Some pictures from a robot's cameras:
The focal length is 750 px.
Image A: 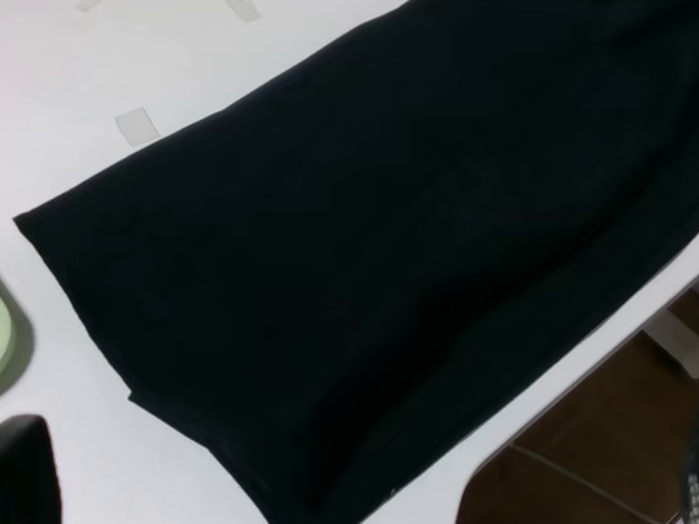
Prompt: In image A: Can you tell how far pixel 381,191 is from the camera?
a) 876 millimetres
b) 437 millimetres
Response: b

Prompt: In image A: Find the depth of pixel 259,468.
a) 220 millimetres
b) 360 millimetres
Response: b

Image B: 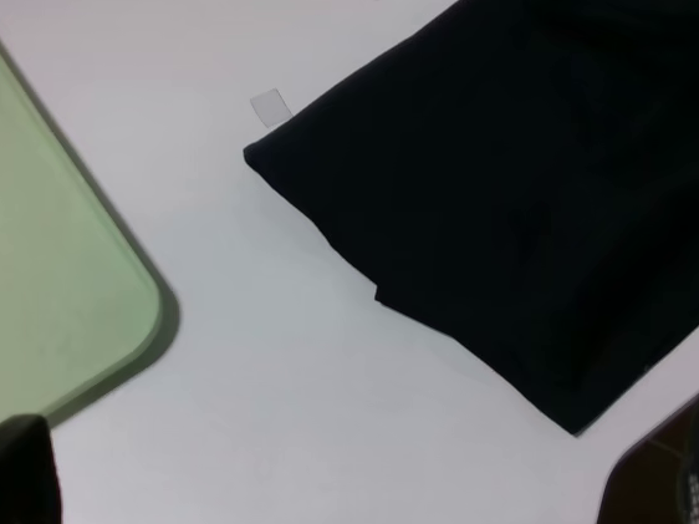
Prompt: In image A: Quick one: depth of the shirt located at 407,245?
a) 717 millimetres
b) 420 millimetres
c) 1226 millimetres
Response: b

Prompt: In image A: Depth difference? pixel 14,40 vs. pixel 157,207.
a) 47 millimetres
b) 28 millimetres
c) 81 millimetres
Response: c

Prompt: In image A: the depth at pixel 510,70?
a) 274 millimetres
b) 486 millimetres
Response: b

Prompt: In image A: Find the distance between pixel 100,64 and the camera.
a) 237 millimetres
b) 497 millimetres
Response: b

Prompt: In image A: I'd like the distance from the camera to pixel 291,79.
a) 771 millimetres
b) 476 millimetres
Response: b

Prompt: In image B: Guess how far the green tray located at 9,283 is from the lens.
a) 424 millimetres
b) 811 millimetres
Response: a

